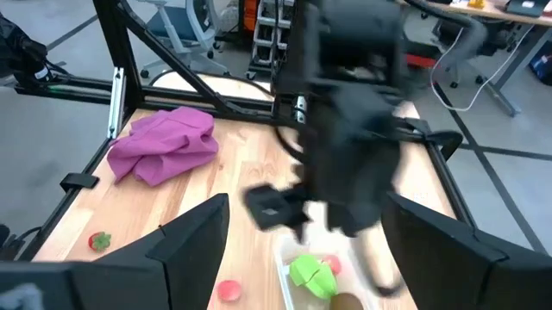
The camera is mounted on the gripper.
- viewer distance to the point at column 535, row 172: 2.02 m
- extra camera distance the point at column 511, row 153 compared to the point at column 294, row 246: 1.67 m
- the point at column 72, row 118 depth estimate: 1.82 m
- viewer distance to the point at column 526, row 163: 2.08 m
